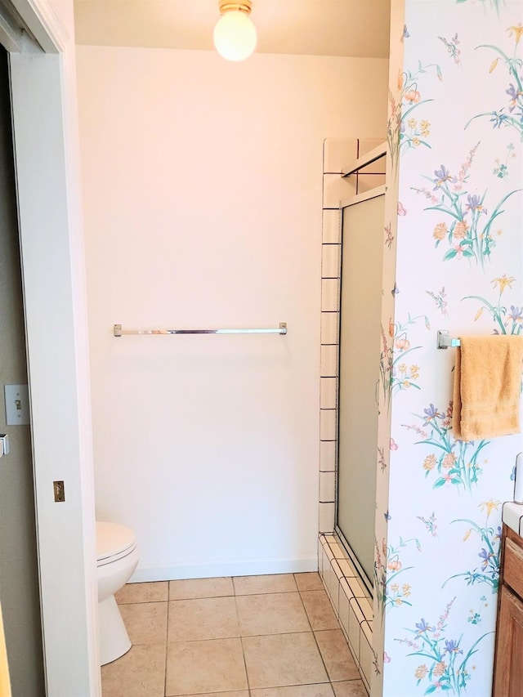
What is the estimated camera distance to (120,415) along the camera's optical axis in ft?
8.57

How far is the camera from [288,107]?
252 centimetres

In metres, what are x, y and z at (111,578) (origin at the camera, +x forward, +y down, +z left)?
(2.10, 0.85, 0.55)

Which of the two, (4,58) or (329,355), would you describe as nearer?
(4,58)

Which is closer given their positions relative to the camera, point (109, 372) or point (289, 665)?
point (289, 665)

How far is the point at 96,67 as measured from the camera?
240 centimetres

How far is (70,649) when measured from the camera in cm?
155

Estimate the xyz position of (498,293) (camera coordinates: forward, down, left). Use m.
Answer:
(1.69, -0.16, -0.70)

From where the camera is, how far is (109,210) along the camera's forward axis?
8.17 feet

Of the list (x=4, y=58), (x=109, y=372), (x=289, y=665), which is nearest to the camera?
(x=4, y=58)

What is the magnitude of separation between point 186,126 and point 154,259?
59 centimetres

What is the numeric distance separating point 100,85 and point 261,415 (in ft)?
5.26

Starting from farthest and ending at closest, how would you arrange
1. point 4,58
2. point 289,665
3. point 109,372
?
point 109,372 > point 289,665 > point 4,58

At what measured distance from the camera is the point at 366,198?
2238 millimetres

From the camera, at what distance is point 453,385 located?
1689mm

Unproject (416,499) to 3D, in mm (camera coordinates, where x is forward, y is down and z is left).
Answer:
(1720, 455, -466)

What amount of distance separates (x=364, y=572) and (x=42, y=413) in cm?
150

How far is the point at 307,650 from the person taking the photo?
221 centimetres

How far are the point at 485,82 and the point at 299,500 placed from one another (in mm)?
1938

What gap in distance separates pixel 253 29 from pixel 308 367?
1.41 m

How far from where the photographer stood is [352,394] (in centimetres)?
250

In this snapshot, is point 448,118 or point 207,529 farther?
point 207,529

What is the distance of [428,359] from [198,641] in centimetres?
148
